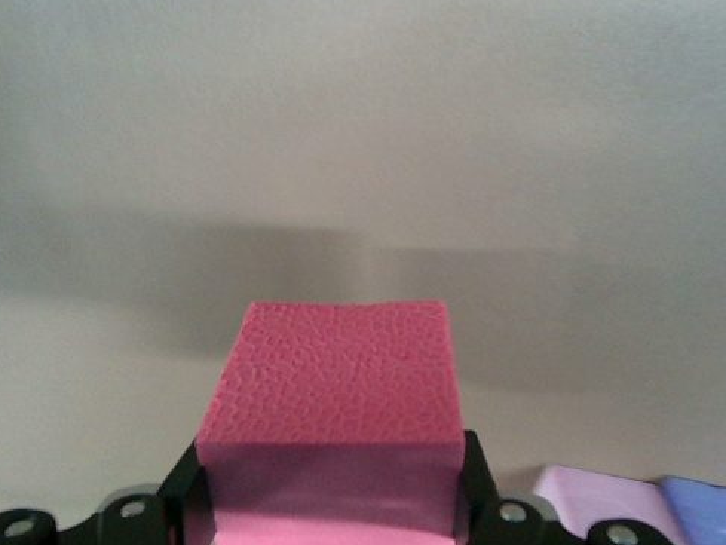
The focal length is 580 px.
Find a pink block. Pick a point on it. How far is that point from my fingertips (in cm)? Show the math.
Where the fingertips would meet: at (338, 473), depth ≈ 16.4 cm
Pink block: at (331, 441), depth ≈ 12.5 cm
Ahead = object depth − fingertip depth = 12.5 − 16.4 = -3.9 cm
Right of the fingertips ≈ 0.1 cm
Down from the fingertips ≈ -2.2 cm
Straight-line distance = √(ahead² + right² + down²) = √((-3.9)² + 0.1² + (-2.2)²) = 4.5 cm
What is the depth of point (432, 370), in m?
0.14
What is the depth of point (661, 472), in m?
0.30
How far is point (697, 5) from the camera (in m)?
0.20
